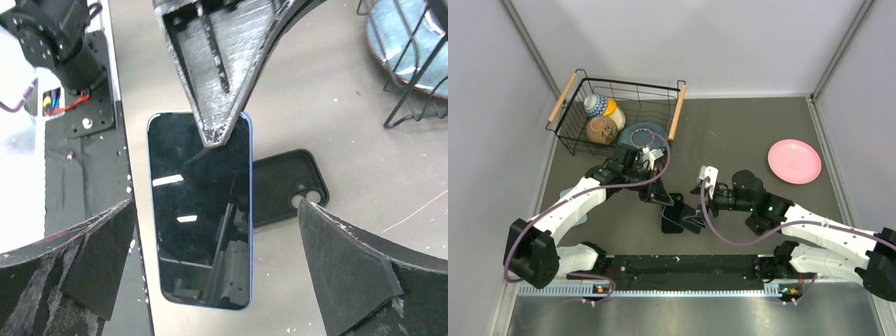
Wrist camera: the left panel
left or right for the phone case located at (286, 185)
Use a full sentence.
Aligning the TCP with the phone case located at (286, 185) requires a shift to the right.
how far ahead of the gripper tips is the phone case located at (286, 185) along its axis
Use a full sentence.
The forward distance from the fingertips along the gripper's axis to the phone case located at (286, 185) is 11.4 centimetres.
